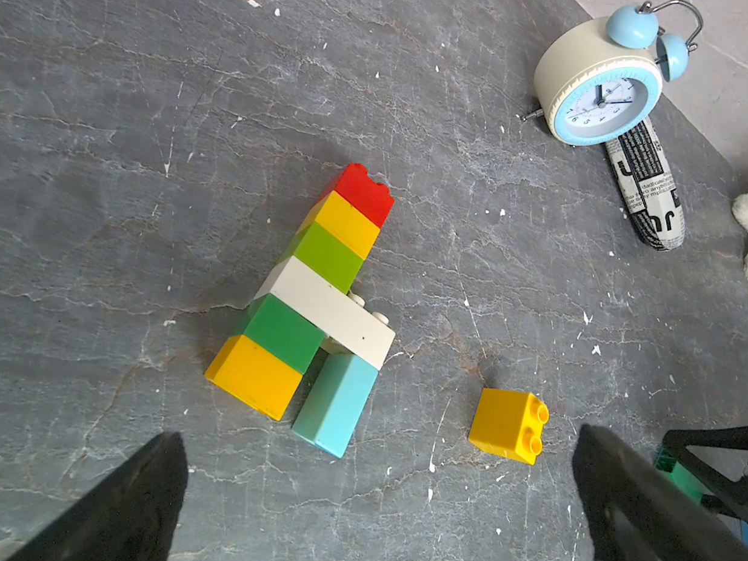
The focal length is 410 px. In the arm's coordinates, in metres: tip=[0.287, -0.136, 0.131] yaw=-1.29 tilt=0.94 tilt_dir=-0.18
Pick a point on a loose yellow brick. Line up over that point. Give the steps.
Loose yellow brick: at (510, 425)
Spot straight below the gripper: (250, 421)
Gap right in the picture ≈ 0.136 m
Gap up in the picture ≈ -0.006 m
Picture right, in the arm's axes = (cos(yaw), sin(yaw)) = (cos(-1.29), sin(-1.29)) = (0.277, -0.961)
Picture up, in the arm's axes = (-sin(yaw), cos(yaw)) = (0.961, 0.277)
Move = gap right × picture right + gap up × picture up = 0.136 × (0.277, -0.961) + (-0.006) × (0.961, 0.277) = (0.032, -0.132) m
New position = tip + move = (0.287, -0.136) + (0.032, -0.132) = (0.319, -0.268) m
Distance to move = √(0.032² + (-0.132)²) = 0.136 m
Already lined up (within 0.02 m)? 0.136 ≥ 0.02, so no
